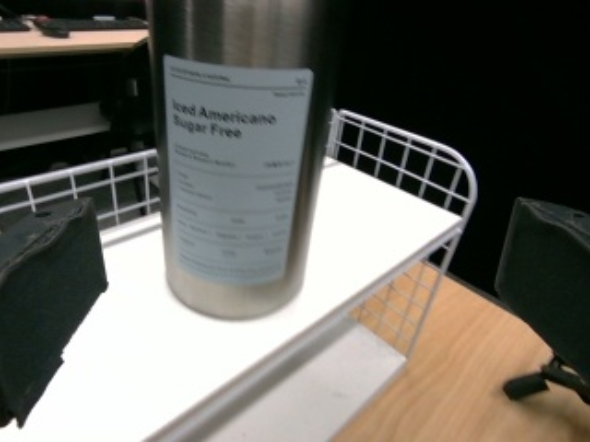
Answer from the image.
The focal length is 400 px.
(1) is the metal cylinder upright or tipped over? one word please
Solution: upright
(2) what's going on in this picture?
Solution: a silver metal cylinder with an iced americano label stands on a white surface with a wire rack around it, with dark gripper jaws at either side of the view.
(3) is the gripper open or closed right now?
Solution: the gripper is open.
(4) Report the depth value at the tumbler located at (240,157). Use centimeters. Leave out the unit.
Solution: 16.8
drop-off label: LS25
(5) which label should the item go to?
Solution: label LS25
